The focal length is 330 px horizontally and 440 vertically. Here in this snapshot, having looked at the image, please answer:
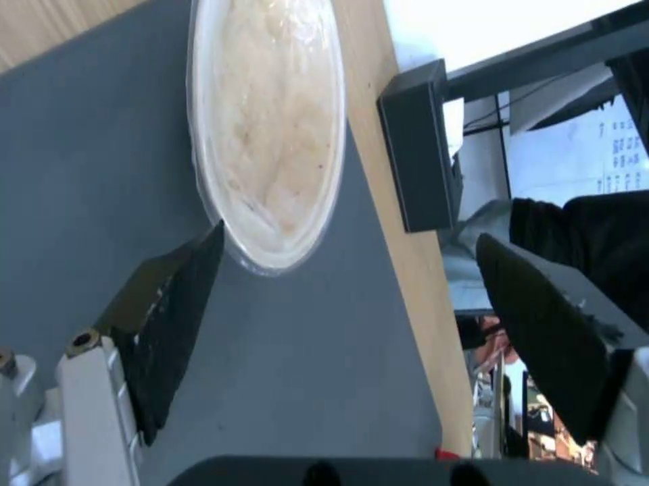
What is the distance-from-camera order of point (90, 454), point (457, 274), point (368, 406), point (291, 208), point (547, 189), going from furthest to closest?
point (547, 189) > point (457, 274) > point (368, 406) > point (291, 208) > point (90, 454)

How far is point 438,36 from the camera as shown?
0.580 meters

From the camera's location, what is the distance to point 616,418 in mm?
70

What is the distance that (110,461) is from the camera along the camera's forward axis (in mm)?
57

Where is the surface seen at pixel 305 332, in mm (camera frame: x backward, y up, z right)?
(-345, -67, -19)

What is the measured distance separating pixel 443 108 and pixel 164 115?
1.517 ft

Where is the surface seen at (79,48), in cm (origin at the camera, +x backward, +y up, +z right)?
(-18.7, 8.7, -14.1)

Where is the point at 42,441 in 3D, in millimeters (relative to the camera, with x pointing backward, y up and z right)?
(-72, -32, -62)

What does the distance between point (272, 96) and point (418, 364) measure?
0.494 m

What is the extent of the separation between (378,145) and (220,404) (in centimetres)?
38.8

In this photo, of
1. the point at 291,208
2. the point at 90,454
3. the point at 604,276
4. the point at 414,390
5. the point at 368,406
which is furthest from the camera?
the point at 604,276

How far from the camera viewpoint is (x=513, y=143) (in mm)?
2427

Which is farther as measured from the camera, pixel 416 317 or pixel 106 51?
pixel 416 317

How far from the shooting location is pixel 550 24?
0.514m

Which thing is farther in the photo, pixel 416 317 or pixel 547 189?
pixel 547 189

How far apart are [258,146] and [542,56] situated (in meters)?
0.669

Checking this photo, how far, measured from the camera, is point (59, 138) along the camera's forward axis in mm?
177

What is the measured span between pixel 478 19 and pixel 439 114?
0.160 metres

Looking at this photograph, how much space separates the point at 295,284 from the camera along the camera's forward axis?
13.18 inches

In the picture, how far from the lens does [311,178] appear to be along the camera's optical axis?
277mm

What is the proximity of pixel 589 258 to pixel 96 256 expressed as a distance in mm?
1461

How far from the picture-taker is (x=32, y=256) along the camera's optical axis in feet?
0.542

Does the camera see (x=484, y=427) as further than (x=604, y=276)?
Yes
